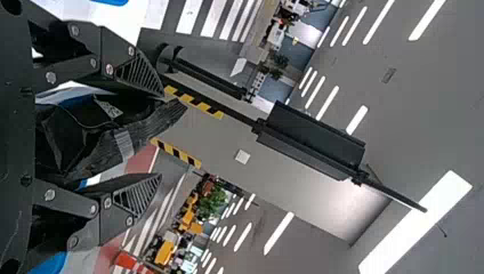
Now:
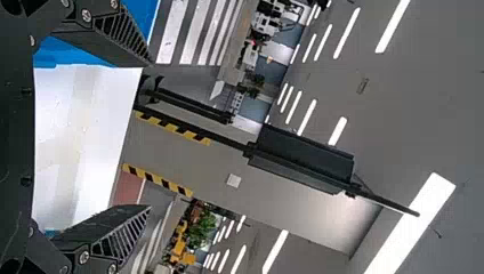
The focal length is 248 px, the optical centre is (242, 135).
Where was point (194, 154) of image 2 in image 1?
[206, 127]
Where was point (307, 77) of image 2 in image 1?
[333, 61]
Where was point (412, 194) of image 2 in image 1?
[424, 191]
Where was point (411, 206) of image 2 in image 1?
[420, 202]
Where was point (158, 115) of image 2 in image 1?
[174, 84]
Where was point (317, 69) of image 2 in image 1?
[344, 53]
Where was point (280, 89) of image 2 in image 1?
[303, 73]
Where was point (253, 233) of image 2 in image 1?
[260, 212]
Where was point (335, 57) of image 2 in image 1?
[364, 43]
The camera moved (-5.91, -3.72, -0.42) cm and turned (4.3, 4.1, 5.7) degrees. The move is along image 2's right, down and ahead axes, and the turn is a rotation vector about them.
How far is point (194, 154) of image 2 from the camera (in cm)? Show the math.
Same point in image 1: (206, 127)
Lens distortion: small
With the camera's turn undone = (206, 127) rotated by (-4.3, -4.1, -5.7) degrees = (188, 150)
Disparity in x = 188 - 194 = -6 px, too small to triangulate
Estimated depth ~ 241.9 cm
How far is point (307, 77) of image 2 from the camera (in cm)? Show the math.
Same point in image 1: (333, 61)
Lens distortion: small
With the camera's turn undone = (333, 61) rotated by (-4.3, -4.1, -5.7) degrees = (305, 75)
Disparity in x = 305 - 307 = -2 px, too small to triangulate
Estimated depth ~ 817.3 cm
